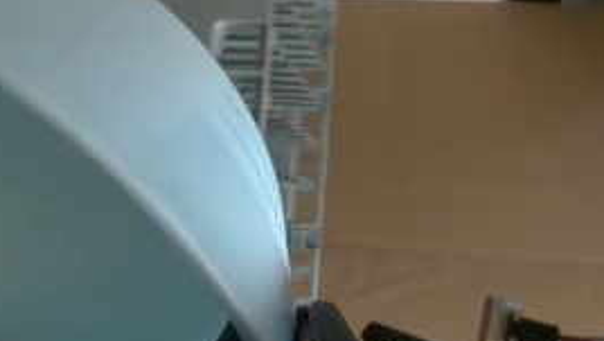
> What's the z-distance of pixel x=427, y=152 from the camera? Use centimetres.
118.6 cm
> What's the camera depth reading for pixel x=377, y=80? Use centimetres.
120.0 cm
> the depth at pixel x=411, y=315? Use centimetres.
117.7 cm
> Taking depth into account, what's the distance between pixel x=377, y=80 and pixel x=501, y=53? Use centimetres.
20.4 cm
